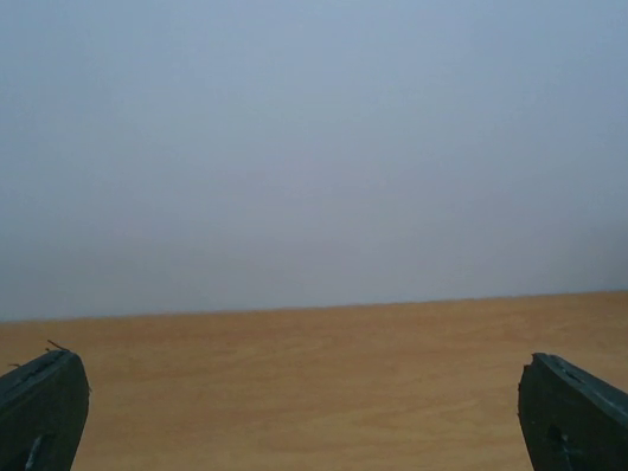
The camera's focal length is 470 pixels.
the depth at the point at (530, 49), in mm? I'd estimate 490 mm.
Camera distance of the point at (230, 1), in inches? About 15.7 in from the camera.
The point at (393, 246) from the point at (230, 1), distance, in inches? I'd say 13.8 in.
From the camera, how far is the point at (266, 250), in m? Roughly 0.563 m.
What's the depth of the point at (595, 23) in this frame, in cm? Approximately 49.0 cm.
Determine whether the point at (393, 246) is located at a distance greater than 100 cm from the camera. No.
